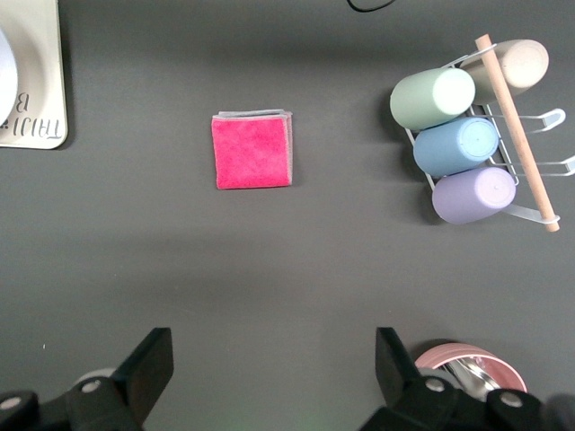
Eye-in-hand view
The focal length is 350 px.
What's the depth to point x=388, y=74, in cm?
54.5
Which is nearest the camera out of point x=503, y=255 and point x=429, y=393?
point x=429, y=393
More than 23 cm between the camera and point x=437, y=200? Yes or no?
Yes.
